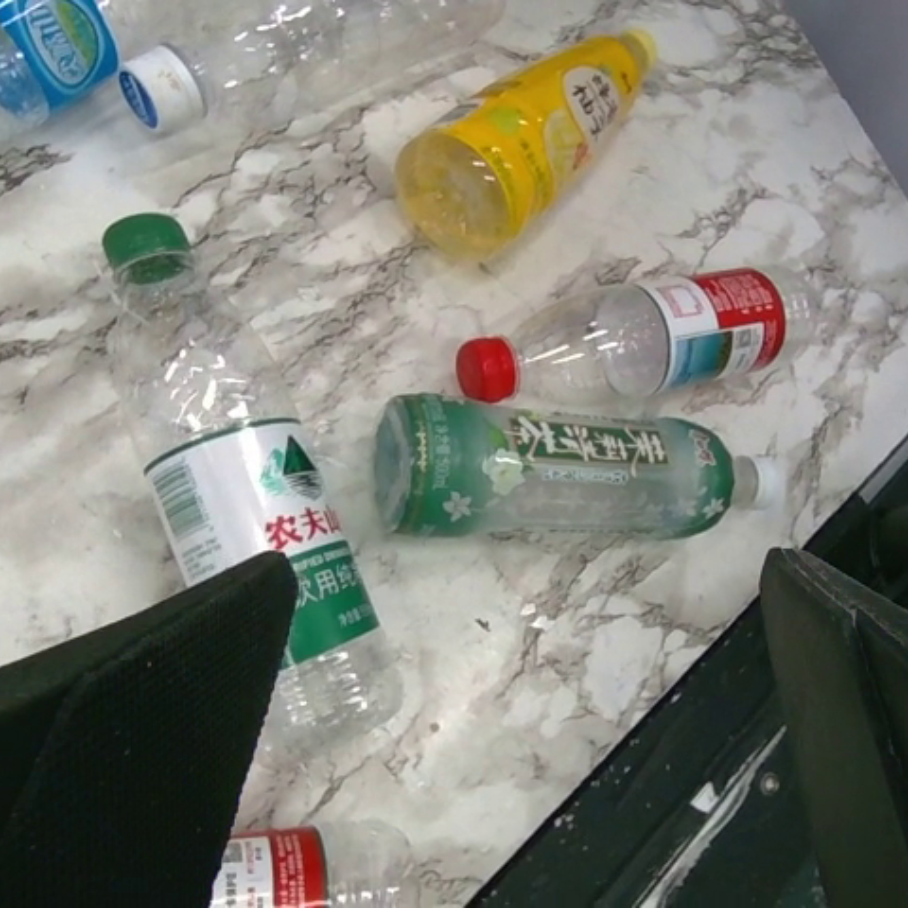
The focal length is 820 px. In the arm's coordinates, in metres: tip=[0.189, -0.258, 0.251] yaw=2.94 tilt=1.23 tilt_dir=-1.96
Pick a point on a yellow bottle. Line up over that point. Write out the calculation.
Yellow bottle: at (488, 165)
Where the gripper would land: (315, 647)
Offset right in the picture ~ 0.059 m
Offset up in the picture ~ 0.222 m
Picture right, in the arm's axes = (cos(yaw), sin(yaw)) = (cos(2.94), sin(2.94)) = (-0.980, 0.200)
Picture up, in the arm's axes = (-sin(yaw), cos(yaw)) = (-0.200, -0.980)
Move = offset right * picture right + offset up * picture up = 0.059 * (-0.980, 0.200) + 0.222 * (-0.200, -0.980) = (-0.102, -0.206) m
New position = tip + move = (0.189, -0.258) + (-0.102, -0.206) = (0.087, -0.464) m
Distance to move = sqrt((-0.102)**2 + (-0.206)**2) = 0.230 m
Lined up before the move (within 0.02 m)? 0.230 >= 0.02, so no
